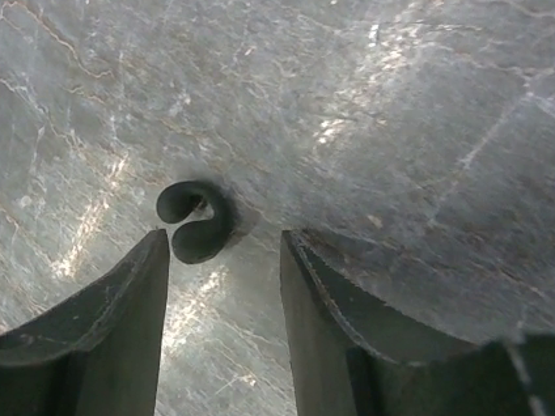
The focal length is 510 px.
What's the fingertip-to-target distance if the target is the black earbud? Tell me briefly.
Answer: Around 15 millimeters to the black earbud.
